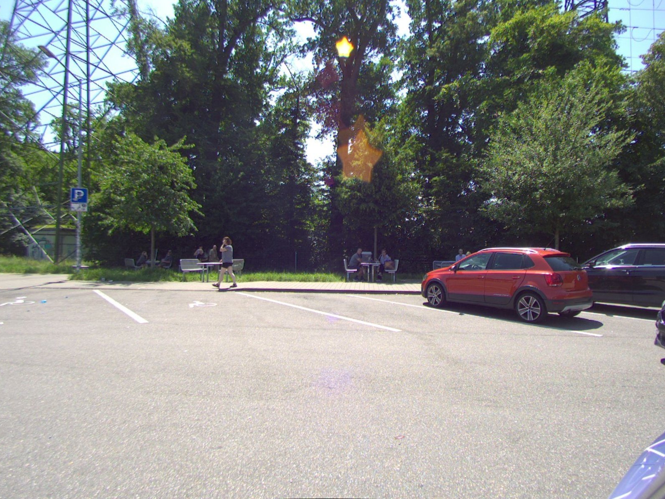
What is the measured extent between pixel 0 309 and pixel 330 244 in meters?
19.7

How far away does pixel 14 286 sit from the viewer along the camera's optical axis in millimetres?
13823

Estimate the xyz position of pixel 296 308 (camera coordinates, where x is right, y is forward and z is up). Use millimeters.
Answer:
(-843, 9772, -1341)

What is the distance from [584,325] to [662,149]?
1952 cm

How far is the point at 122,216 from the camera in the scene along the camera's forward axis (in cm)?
1703

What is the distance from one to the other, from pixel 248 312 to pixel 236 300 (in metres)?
2.18

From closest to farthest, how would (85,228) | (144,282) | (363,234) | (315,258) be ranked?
(144,282) < (363,234) < (315,258) < (85,228)

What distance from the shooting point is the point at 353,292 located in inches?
508

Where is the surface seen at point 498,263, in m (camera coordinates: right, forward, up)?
(3.72, 9.28, -0.30)

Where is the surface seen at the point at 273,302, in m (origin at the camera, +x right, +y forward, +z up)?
(-1.52, 10.64, -1.30)

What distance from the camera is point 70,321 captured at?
7902mm

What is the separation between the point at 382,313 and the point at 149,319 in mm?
4820

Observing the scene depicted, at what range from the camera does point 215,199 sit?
25.4 metres

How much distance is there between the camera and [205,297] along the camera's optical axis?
11.5m

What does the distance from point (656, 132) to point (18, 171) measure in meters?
57.0

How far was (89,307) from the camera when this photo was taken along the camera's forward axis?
9724mm

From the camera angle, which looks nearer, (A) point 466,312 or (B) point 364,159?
(A) point 466,312

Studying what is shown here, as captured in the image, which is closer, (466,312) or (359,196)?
(466,312)

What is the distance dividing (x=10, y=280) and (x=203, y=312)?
12.3 metres

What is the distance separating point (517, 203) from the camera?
57.6ft

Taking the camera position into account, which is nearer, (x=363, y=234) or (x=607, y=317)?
(x=607, y=317)

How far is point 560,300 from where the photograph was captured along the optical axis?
7.97 metres

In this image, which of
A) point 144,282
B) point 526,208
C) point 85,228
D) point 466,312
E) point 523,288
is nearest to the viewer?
point 523,288
